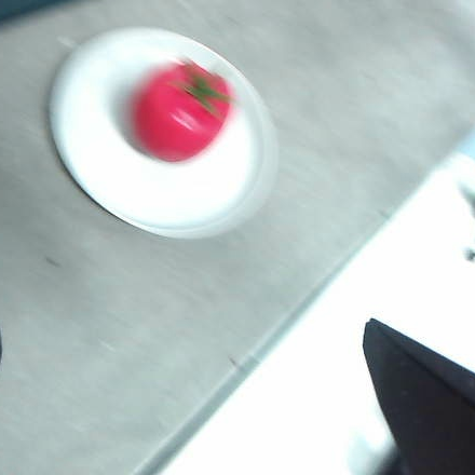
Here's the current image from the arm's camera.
How deep is the tomato relative to the fingertips, in the gripper's pointing direction, in cm? Just the number. Answer: 26.5
